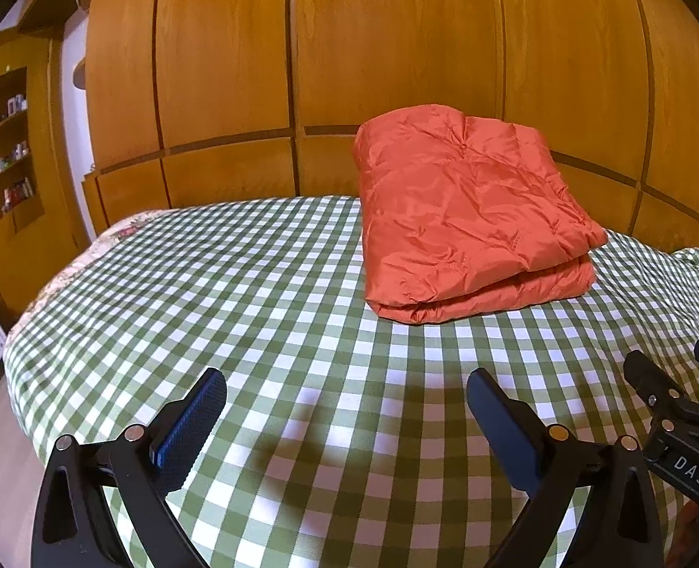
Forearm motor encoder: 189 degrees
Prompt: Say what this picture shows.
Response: A folded, puffy red item rests on a green and white checked cloth in front of wooden panels, with black gripper parts in the foreground.

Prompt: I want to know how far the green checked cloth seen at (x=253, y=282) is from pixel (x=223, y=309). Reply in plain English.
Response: That's roughly 5.3 centimetres.

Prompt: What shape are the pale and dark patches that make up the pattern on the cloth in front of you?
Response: They are small squares arranged in a checked grid.

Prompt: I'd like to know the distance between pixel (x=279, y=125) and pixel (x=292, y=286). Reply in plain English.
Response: Straight line: 37.9 centimetres.

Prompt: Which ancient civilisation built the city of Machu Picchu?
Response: The Inca

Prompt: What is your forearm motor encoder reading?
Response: 189 degrees

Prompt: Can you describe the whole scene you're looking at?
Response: I see a wide surface covered with a green and white checked cloth, with a puffy red fabric item folded on it near the back. Brown wooden panels stand behind it, and shelves with small items are at the left edge. Black gripper parts are visible along the bottom and right of the view.

